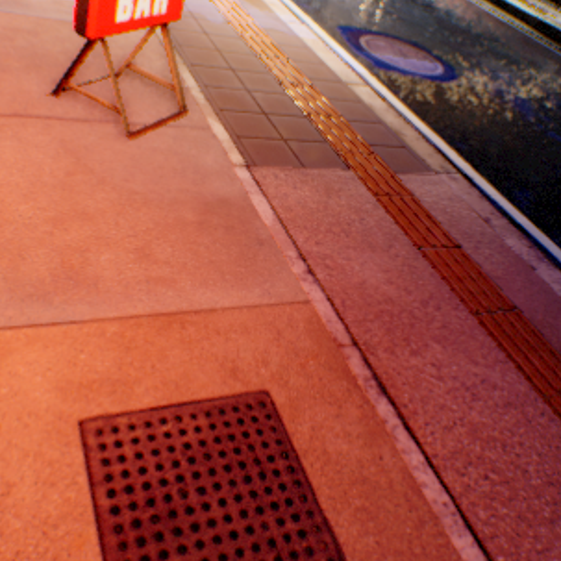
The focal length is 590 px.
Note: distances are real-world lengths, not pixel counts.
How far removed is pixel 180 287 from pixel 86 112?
4.89 ft

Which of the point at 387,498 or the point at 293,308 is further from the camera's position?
the point at 293,308

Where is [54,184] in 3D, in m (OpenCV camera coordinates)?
(-1.06, -0.46, 2.75)

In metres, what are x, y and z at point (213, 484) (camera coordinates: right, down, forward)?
(-0.20, 0.62, 1.87)

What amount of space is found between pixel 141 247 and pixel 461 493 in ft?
5.23

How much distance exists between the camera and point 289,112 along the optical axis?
13.6 feet

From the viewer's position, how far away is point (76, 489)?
68.2 inches

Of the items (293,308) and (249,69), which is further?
(249,69)

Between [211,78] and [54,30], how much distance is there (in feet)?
3.74

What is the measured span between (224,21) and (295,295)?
364 cm

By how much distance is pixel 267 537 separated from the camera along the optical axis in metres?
1.79

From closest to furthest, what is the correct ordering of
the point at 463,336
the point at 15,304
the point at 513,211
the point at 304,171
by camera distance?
the point at 15,304
the point at 463,336
the point at 304,171
the point at 513,211

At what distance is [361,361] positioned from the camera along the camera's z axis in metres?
2.45

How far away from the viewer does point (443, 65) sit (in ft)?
23.0

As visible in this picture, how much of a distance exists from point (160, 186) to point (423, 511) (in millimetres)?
1917

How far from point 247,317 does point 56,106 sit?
1.80 meters

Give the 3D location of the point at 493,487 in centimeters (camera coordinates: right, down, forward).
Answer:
(76, 73, 216)

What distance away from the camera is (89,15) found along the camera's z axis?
2.83 meters

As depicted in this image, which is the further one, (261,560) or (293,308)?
(293,308)

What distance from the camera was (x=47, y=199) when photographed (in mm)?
2658

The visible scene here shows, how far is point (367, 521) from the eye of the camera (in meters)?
1.92

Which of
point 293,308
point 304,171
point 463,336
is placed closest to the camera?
point 293,308

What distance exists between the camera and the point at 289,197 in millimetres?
3261
